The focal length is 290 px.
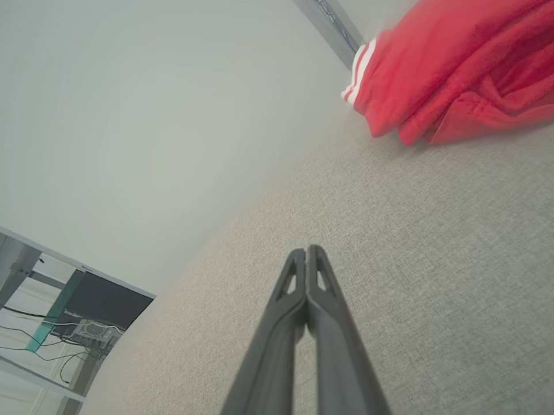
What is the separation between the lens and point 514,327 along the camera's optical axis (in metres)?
0.117

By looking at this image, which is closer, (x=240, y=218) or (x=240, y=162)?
(x=240, y=218)

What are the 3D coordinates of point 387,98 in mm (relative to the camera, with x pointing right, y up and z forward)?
(89, 88, 220)

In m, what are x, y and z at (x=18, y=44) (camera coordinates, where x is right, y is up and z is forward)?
(-0.476, 0.301, 0.536)

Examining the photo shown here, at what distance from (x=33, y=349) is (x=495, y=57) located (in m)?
1.612

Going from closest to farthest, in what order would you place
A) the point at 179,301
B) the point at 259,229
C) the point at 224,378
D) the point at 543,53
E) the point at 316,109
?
the point at 543,53 → the point at 224,378 → the point at 259,229 → the point at 179,301 → the point at 316,109

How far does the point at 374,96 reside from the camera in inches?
9.09

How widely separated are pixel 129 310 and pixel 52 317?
267mm

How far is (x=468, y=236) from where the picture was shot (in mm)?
151

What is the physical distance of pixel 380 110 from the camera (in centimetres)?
22.4

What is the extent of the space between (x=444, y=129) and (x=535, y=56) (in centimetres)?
6.6

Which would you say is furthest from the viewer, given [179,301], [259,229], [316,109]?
[316,109]

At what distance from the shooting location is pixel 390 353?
15.4 cm

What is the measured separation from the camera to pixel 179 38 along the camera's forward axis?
581 millimetres

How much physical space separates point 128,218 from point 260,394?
86.1 cm

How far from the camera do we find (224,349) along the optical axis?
27.8 centimetres

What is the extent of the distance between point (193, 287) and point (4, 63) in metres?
0.563

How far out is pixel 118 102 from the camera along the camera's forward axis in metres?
0.635

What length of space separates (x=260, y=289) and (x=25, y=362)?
1480mm

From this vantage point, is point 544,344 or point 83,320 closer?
point 544,344

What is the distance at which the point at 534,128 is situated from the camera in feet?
0.497

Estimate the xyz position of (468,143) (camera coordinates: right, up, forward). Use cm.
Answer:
(13.2, 4.4, 18.2)

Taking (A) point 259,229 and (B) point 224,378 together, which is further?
(A) point 259,229
